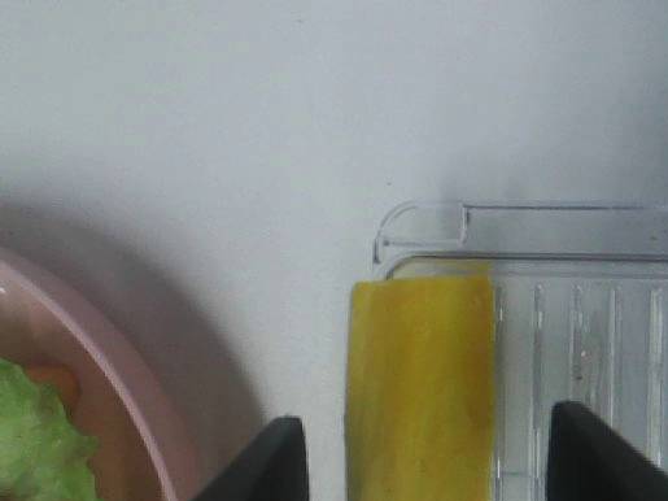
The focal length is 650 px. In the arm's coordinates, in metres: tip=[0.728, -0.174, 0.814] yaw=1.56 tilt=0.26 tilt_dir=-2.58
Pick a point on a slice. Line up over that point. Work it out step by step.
Slice: pixel (419, 403)
Going straight down, the gripper lands at: (428, 414)
Error right in the picture ~ -0.003 m
Error up in the picture ~ 0.002 m
Picture right, in the arm's axes = (cos(yaw), sin(yaw)) = (cos(1.56), sin(1.56)) = (0.011, 1.000)
Picture up, in the arm's axes = (-sin(yaw), cos(yaw)) = (-1.000, 0.011)
Move = error right * picture right + error up * picture up = -0.003 * (0.011, 1.000) + 0.002 * (-1.000, 0.011) = (-0.002, -0.003) m
Target = tip + move = (0.728, -0.174) + (-0.002, -0.003) = (0.726, -0.177) m
Length of the move = sqrt((-0.002)**2 + (-0.003)**2) = 0.004 m
Lined up already (within 0.02 m)? 0.004 < 0.02, so yes
